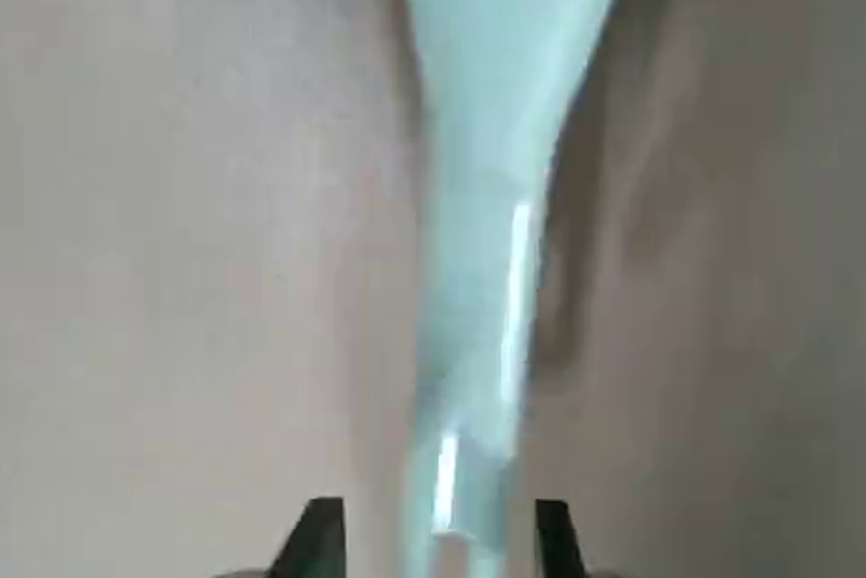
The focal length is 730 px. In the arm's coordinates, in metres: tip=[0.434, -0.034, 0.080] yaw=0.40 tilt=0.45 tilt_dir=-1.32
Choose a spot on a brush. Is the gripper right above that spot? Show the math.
Brush: at (507, 121)
Where the gripper would land: (441, 534)
Error right in the image ≈ 0.013 m
Error up in the image ≈ 0.084 m
Image right, in the arm's axes = (cos(yaw), sin(yaw)) = (cos(0.40), sin(0.40)) = (0.921, 0.389)
Image up, in the arm's axes = (-sin(yaw), cos(yaw)) = (-0.389, 0.921)
Move = error right × image right + error up × image up = 0.013 × (0.921, 0.389) + 0.084 × (-0.389, 0.921) = (-0.021, 0.082) m
New position = tip + move = (0.434, -0.034) + (-0.021, 0.082) = (0.413, 0.048) m
Distance to move = √((-0.021)² + 0.082²) = 0.085 m
Lined up (within 0.02 m)? 0.085 ≥ 0.02, so no
